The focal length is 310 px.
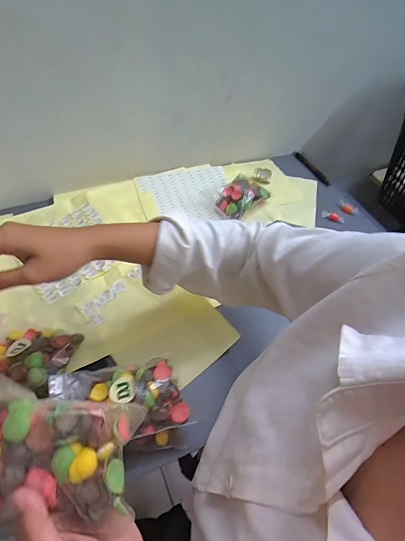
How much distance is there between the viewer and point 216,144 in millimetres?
814

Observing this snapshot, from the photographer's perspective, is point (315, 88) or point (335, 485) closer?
point (335, 485)

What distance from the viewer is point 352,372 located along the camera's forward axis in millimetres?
185

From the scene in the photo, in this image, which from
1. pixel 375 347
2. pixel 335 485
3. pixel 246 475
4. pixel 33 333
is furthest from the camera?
pixel 33 333

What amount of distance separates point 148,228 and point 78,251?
0.244 feet

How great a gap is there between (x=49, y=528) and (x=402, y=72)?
863mm

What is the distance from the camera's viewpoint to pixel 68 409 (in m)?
0.226

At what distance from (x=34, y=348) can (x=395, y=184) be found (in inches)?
33.79

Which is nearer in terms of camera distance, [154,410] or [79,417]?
[79,417]

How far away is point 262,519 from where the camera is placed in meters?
0.233

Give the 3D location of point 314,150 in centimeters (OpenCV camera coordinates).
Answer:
(33.0, -35.5, 92.9)

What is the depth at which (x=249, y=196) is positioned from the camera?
591 millimetres

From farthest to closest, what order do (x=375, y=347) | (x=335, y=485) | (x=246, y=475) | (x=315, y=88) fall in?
(x=315, y=88) > (x=246, y=475) > (x=375, y=347) > (x=335, y=485)

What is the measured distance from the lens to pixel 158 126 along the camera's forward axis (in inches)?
30.44

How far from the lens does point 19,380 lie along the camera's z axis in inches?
14.81

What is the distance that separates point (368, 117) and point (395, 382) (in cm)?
83.0

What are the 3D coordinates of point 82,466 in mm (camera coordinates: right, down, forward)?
(-83, 136, 218)

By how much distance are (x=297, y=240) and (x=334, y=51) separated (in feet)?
1.137

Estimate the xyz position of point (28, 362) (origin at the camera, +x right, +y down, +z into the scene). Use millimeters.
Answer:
(-214, 113, 387)

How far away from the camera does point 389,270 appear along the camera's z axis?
0.759 ft

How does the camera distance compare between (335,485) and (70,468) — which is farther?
(70,468)

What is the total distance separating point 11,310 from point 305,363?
408 millimetres

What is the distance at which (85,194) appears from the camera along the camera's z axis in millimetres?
613
